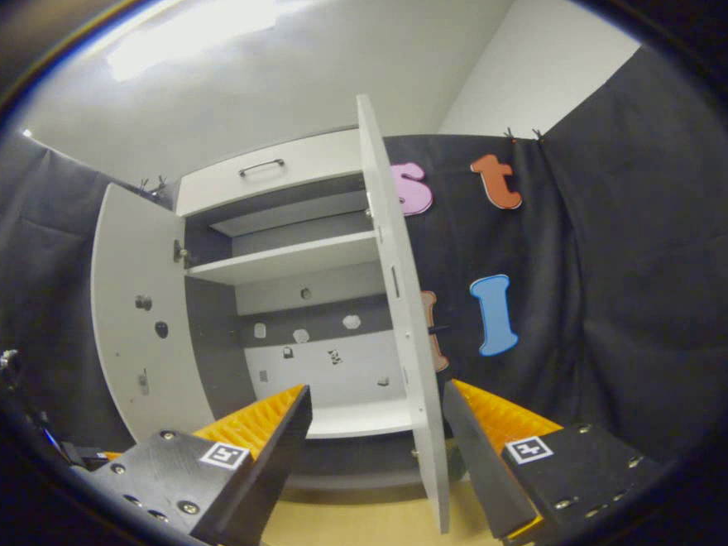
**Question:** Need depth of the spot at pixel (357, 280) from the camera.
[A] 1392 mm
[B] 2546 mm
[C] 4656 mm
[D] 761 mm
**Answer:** D

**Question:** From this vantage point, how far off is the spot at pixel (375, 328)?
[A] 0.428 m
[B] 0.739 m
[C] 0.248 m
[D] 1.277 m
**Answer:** B

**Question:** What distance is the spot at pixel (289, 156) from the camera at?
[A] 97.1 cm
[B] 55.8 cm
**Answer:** B

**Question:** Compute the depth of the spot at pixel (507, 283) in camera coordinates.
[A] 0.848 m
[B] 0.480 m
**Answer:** A

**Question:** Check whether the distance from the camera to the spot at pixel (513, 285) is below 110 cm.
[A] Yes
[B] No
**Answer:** A

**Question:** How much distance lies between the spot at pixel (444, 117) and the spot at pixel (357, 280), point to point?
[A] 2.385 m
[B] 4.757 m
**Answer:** A

